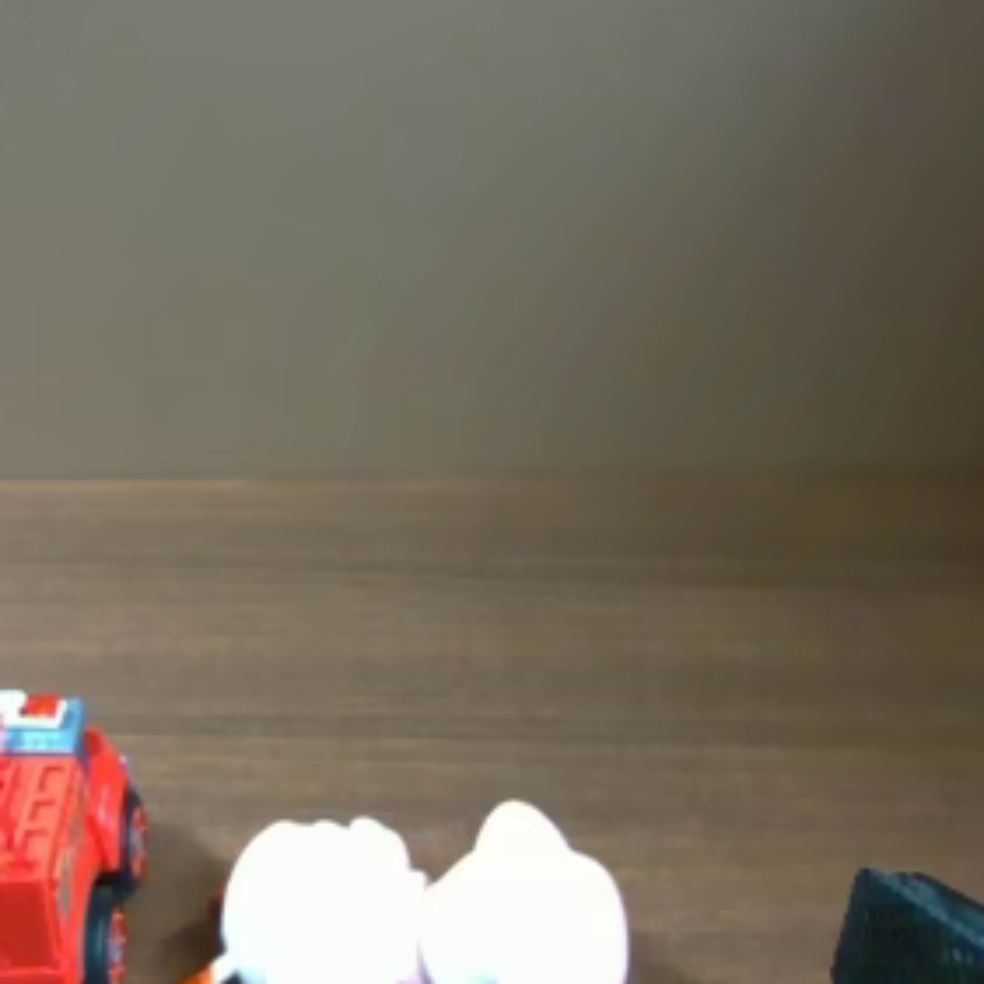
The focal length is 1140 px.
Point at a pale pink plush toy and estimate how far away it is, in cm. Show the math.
Position in the image: (432, 933)
Edges: (221, 909), (626, 946)
Size in the image = √((626 − 221)² + (946 − 909)²) = 407 px
True size ≈ 10.7 cm
Depth = focal length × true size ÷ size in the image = 1140 × 10.7 ÷ 407 = 30.0 cm
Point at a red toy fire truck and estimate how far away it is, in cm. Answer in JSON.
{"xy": [1, 863], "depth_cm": 27.1}
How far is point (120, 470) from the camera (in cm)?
64.6
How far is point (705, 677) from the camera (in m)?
0.462
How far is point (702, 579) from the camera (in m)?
0.536
